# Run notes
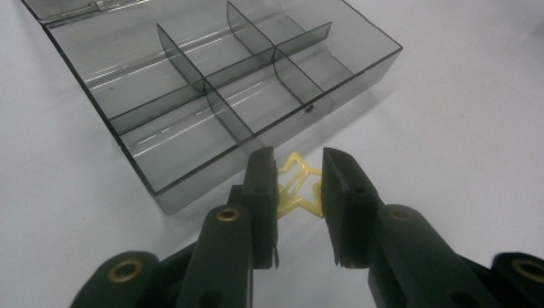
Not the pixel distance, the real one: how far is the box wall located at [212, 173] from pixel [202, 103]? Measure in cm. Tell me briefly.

roughly 7.0 centimeters

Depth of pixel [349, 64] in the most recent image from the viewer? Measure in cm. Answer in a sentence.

It's roughly 23.1 centimeters from the lens.

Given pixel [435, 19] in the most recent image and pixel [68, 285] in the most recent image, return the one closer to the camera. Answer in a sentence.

I'd say pixel [68, 285] in the most recent image.

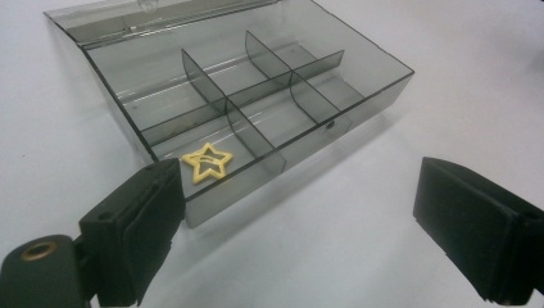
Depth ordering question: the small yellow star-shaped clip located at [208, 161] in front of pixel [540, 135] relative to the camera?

Yes

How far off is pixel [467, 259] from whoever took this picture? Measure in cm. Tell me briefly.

Maybe 7.3 centimeters.

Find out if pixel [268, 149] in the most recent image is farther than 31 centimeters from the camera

No

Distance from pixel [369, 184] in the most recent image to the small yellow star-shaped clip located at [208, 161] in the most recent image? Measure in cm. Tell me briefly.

Roughly 10.9 centimeters in a straight line.

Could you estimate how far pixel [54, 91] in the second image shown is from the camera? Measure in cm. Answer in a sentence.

It's roughly 19.3 centimeters from the lens.

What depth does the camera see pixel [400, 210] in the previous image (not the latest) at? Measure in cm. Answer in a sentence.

It's 7.1 centimeters away.

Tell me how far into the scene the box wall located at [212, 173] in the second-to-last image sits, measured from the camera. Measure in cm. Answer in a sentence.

The depth is 13.5 centimeters.

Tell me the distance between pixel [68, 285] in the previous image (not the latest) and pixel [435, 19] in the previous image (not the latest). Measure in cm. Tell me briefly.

37.6 centimeters

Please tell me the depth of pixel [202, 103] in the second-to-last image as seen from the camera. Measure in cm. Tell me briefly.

Close to 18.7 centimeters.

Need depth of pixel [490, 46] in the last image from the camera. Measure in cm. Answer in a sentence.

Its depth is about 33.7 centimeters.

